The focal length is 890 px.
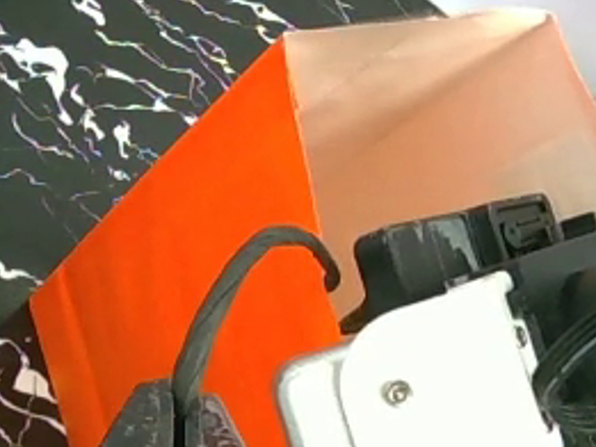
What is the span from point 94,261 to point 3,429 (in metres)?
0.117

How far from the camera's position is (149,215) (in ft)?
1.048

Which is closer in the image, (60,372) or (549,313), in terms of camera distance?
(549,313)

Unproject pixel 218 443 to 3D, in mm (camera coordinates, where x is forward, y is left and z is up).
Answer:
(115, 11, -29)

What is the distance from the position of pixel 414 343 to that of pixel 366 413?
0.059ft

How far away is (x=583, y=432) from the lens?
0.209m

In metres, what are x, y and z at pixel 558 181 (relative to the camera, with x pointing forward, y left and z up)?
(0.296, -0.082, 0.013)

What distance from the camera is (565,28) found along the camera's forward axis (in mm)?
760

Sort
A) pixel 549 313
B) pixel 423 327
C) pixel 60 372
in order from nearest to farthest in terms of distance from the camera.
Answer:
pixel 423 327 → pixel 549 313 → pixel 60 372

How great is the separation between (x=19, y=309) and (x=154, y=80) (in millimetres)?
173

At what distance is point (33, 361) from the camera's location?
44.5 cm

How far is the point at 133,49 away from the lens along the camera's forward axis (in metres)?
0.548

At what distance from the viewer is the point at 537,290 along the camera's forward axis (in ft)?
0.722

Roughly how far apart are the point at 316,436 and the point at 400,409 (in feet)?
0.056

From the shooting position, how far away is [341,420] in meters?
0.165

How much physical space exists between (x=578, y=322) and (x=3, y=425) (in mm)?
308

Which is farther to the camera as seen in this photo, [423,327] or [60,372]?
[60,372]

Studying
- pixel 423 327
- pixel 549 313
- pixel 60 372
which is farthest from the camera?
pixel 60 372

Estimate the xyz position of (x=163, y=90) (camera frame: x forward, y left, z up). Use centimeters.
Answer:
(54.9, 8.4, 8.1)

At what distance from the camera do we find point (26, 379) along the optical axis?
0.439 m

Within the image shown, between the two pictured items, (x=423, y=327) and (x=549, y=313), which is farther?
(x=549, y=313)

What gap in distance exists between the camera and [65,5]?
0.533 meters
